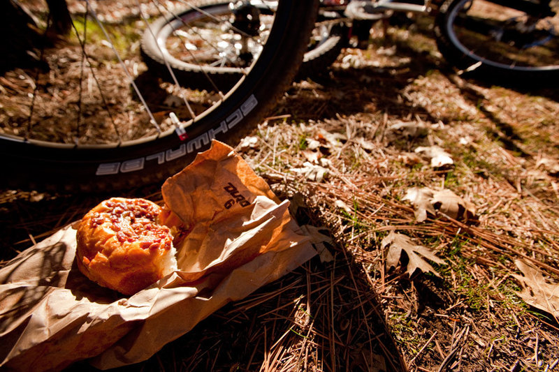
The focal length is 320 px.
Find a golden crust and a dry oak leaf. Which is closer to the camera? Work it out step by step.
Golden crust: pixel (123, 244), depth ≈ 31.1 cm
Dry oak leaf: pixel (439, 204), depth ≈ 44.6 cm
Depths: 31.1 < 44.6
Answer: golden crust
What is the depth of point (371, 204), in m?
0.448
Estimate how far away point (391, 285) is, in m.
0.368
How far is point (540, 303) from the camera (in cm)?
35.4
